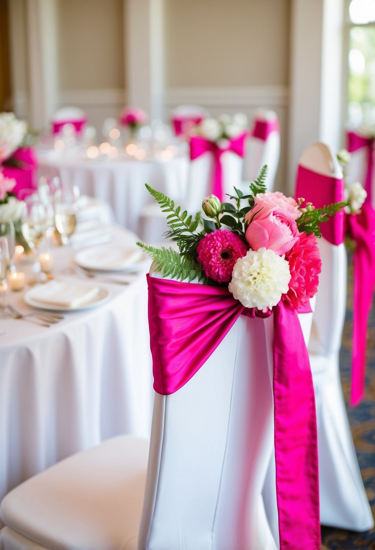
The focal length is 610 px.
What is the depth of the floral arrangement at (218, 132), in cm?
395.5
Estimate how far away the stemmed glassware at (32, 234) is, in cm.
192.9
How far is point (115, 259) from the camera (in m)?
2.061
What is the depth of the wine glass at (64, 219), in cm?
211.3
